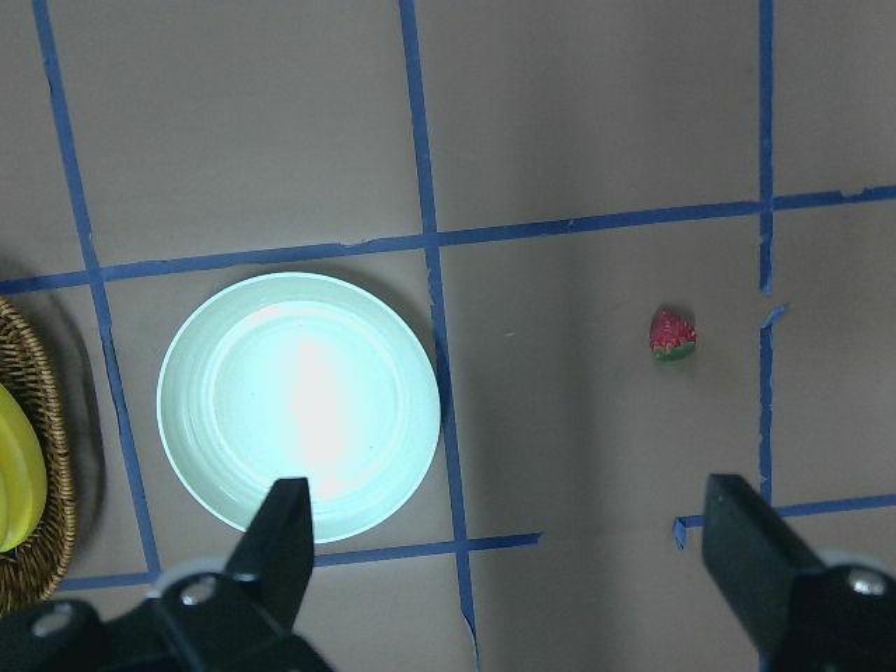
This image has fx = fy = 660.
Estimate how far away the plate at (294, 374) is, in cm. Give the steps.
Actual span ≈ 19.7 cm
Edge pixels: (159, 383), (438, 427)
Apparent span = √((438 − 159)² + (427 − 383)²) = 282 px
Depth = focal length × actual span ÷ apparent span = 660 × 19.7 ÷ 282 = 46.1 cm
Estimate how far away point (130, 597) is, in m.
0.506
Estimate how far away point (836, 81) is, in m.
0.447
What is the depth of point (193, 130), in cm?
44.0
